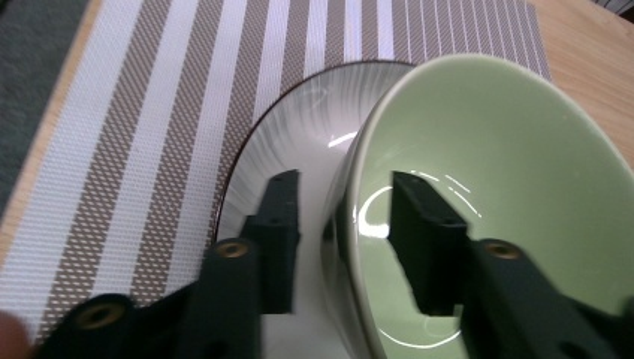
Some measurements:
Comparing pixel column 79, row 100 with pixel column 265, row 97, the nearer to the camera is pixel column 79, row 100.
The picture puts the white plate at column 313, row 127 at a depth of 14.3 cm.
Depth-wise, pixel column 308, row 60 exceeds the green bowl at column 492, row 186 by 2.7 cm.
